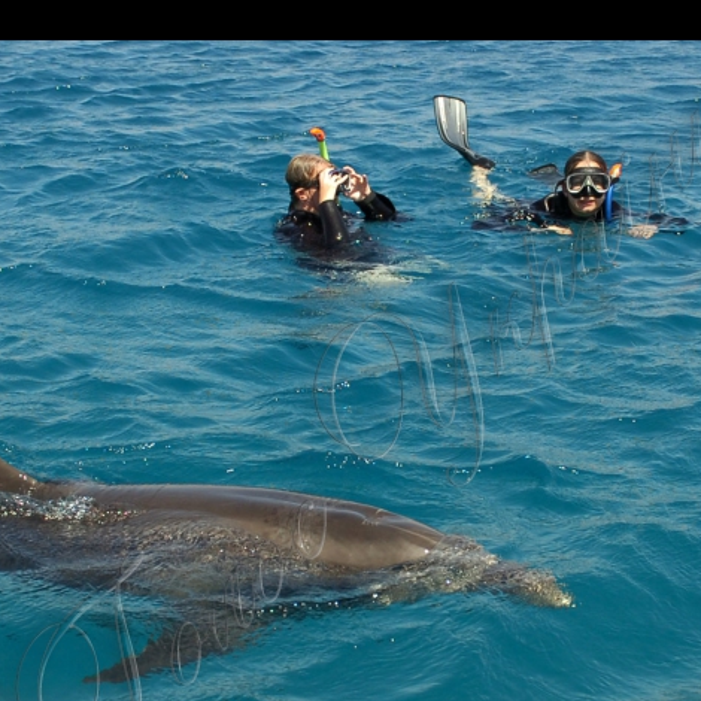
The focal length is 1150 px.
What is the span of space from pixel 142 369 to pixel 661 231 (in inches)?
279

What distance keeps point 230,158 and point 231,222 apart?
3.32 meters

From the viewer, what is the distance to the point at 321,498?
24.3 ft

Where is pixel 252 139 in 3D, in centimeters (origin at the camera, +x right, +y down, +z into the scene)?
(-159, -343, 1903)

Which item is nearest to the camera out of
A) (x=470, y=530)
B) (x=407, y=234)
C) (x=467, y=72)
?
(x=470, y=530)

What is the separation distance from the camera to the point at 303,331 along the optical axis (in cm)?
1127

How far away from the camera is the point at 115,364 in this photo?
34.4 ft

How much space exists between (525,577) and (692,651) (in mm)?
1050

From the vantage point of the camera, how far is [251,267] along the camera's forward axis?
13179mm

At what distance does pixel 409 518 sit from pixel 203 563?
1404mm

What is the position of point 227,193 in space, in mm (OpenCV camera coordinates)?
(-1697, -2167, 16100)

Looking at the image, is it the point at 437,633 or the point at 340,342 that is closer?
the point at 437,633

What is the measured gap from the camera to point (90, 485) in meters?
7.70

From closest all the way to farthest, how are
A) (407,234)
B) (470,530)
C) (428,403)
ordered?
(470,530)
(428,403)
(407,234)

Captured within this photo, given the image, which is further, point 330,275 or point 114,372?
point 330,275

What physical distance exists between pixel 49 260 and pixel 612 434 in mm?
7067

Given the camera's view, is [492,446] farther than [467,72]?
No

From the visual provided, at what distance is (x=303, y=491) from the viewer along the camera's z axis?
821cm

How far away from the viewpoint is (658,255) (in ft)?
44.1

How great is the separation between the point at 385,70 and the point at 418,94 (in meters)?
2.99

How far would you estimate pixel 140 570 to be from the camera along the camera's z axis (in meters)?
6.90

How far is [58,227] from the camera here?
1437 cm

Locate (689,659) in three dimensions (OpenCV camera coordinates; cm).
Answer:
(188, 171, 625)
